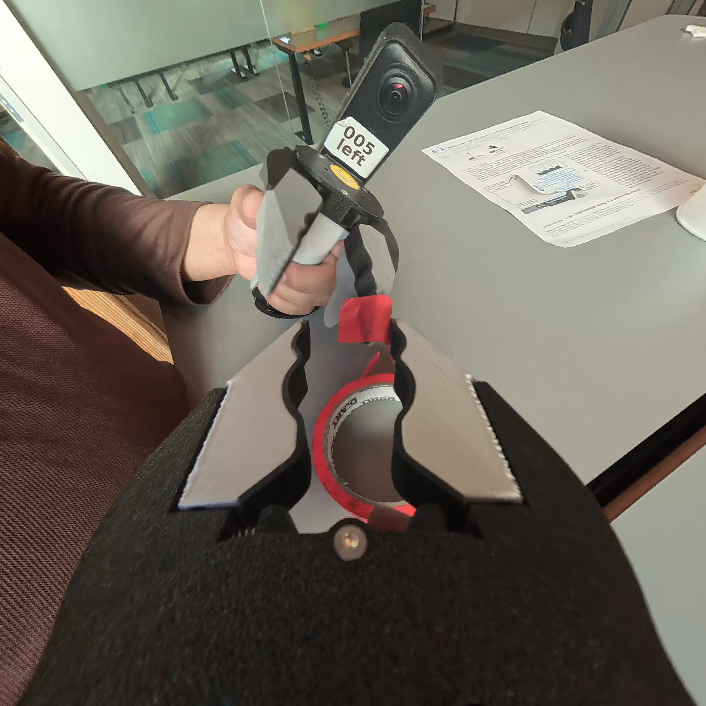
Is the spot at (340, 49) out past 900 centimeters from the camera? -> no
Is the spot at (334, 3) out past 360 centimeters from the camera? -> no
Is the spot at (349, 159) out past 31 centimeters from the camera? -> no
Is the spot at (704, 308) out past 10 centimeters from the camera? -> yes
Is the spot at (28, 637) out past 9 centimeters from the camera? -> yes
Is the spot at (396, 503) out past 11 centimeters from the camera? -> yes
